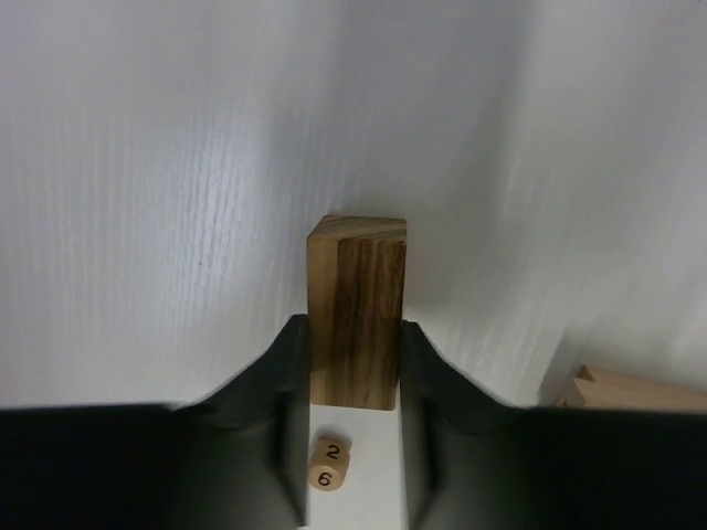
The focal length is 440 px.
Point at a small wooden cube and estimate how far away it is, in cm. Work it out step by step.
Pixel: (327, 464)
Opposite edges: (322, 490), (335, 439)
Span in pixels = √((335 - 322)² + (490 - 439)²) = 53 px
Actual span ≈ 2.1 cm
Depth = focal length · actual span / span in pixels = 440 · 2.1 / 53 = 17.4 cm
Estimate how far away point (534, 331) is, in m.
0.160
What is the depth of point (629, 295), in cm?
15.1
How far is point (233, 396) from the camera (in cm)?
8.2
